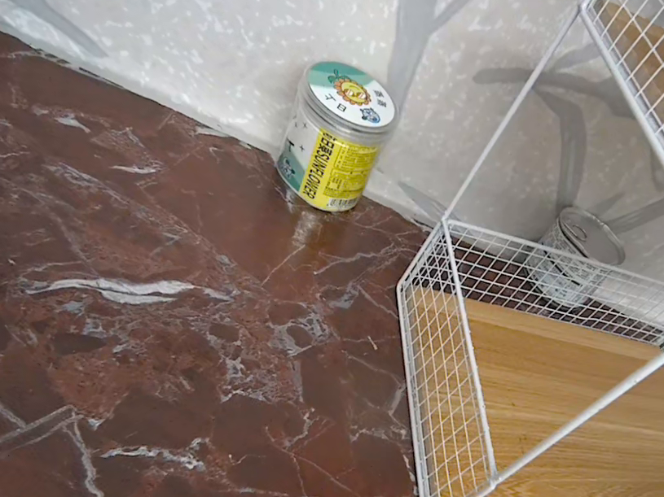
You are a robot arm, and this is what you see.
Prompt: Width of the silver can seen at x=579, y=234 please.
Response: I'd put it at 9.0 centimeters.

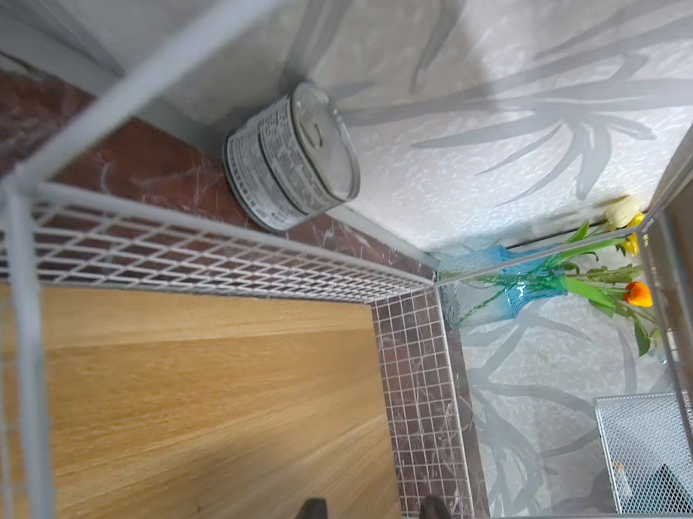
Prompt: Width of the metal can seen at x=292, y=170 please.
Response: I'd put it at 9.0 centimeters.

